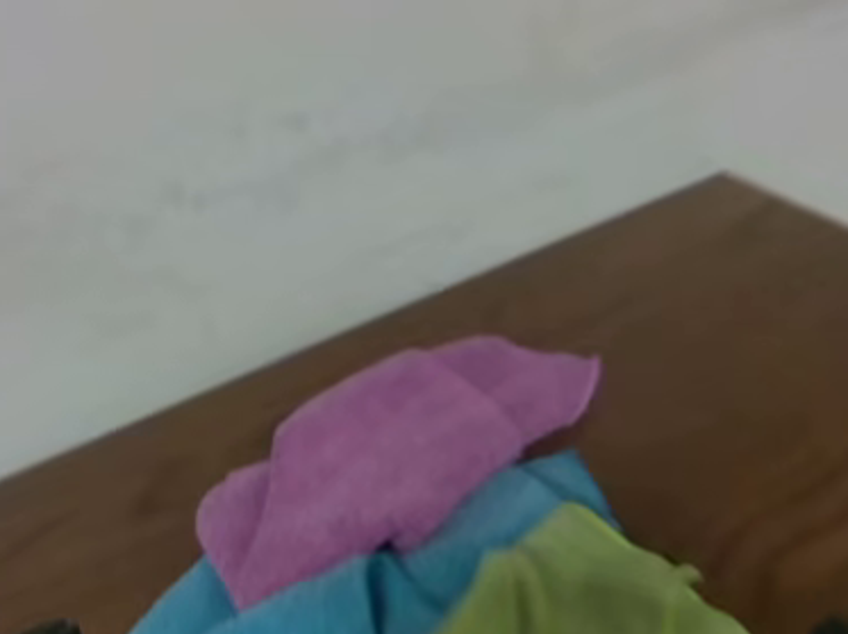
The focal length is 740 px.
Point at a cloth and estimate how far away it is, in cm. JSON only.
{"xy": [385, 451], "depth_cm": 41.3}
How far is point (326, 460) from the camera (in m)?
0.419
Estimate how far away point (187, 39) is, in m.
0.440
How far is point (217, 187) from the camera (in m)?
0.492
